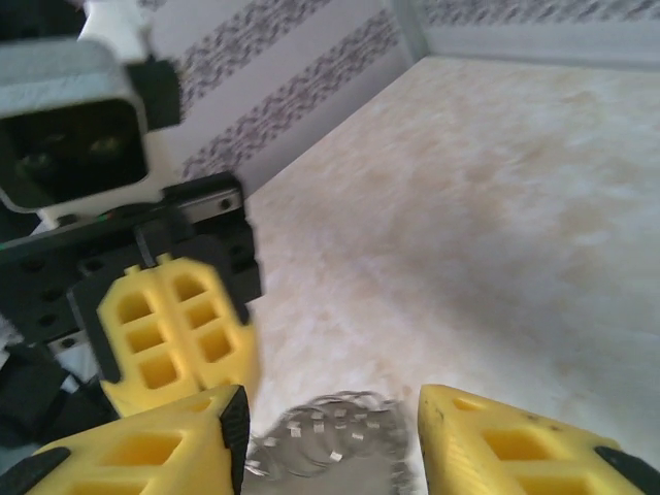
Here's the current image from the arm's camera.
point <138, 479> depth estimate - 0.06 meters
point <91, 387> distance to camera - 0.49 meters
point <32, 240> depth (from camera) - 0.14 meters
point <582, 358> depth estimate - 0.28 meters
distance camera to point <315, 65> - 0.74 meters
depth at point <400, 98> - 0.69 meters
